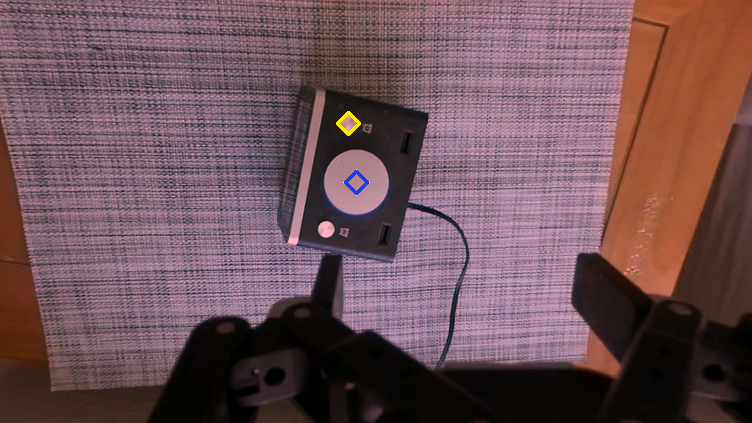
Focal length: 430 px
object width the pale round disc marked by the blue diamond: 4.0 centimetres
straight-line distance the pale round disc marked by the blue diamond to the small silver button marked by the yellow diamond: 3.5 centimetres
